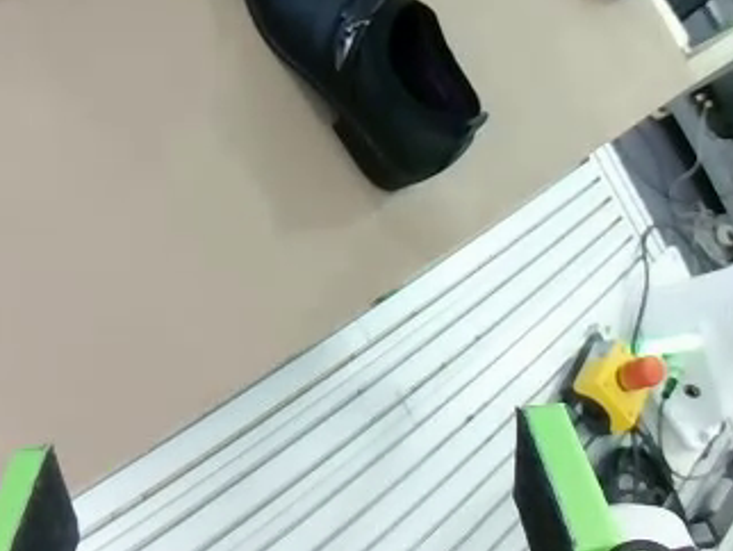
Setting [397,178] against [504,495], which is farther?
[504,495]

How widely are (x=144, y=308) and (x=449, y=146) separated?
0.250m

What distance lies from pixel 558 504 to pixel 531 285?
0.833 metres

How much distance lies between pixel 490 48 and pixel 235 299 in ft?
1.305

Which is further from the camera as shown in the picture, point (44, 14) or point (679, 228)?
point (679, 228)

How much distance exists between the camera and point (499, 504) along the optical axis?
0.821 meters

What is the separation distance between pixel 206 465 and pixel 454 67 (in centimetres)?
37.1

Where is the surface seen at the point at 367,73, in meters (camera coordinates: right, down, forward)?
(0.002, -0.144, 0.581)

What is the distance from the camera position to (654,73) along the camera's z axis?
974mm

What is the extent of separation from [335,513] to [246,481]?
92mm

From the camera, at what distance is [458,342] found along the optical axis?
843 millimetres

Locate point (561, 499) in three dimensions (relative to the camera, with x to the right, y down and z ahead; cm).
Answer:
(2.9, 3.3, 11.6)

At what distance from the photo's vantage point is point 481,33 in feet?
2.572

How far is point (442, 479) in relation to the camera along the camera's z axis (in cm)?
78.7

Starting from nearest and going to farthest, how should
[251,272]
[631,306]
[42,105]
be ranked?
[42,105] < [251,272] < [631,306]

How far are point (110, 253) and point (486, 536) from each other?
0.494 m

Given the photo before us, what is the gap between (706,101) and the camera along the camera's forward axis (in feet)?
9.193

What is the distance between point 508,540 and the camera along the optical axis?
0.815 metres

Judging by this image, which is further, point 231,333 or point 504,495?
point 504,495

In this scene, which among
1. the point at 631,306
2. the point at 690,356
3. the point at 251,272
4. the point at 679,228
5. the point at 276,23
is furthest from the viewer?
the point at 679,228

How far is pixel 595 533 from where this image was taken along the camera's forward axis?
4.28 inches

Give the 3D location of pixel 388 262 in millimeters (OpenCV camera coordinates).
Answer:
(17, -9, 633)

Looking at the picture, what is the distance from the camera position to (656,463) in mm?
937
